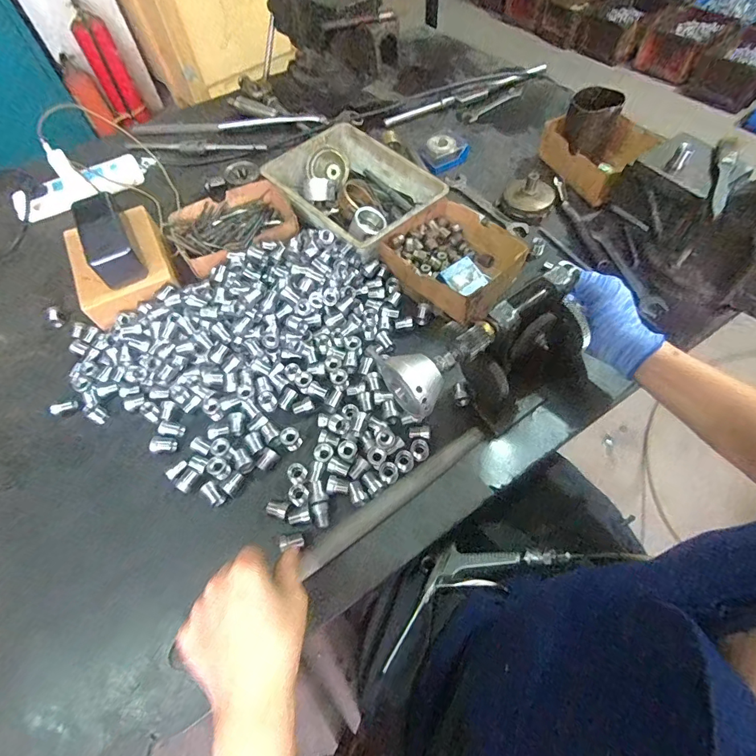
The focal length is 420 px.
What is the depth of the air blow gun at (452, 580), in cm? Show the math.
Edges: (380, 671), (571, 554)
True span: about 27.4 cm
Span in pixels = sqrt((571 - 380)^2 + (671 - 554)^2) = 224 px
Depth = focal length * true span / span in pixels = 420 * 27.4 / 224 = 51.4 cm
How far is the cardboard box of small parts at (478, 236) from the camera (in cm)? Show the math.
Edges: (398, 226), (506, 292)
True span: about 17.6 cm
Span in pixels = sqrt((506 - 398)^2 + (292 - 226)^2) = 127 px
Depth = focal length * true span / span in pixels = 420 * 17.6 / 127 = 58.2 cm
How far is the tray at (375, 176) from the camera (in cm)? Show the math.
Edges: (261, 169), (448, 191)
True span: about 28.8 cm
Span in pixels = sqrt((448 - 261)^2 + (191 - 169)^2) = 188 px
Depth = focal length * true span / span in pixels = 420 * 28.8 / 188 = 64.3 cm
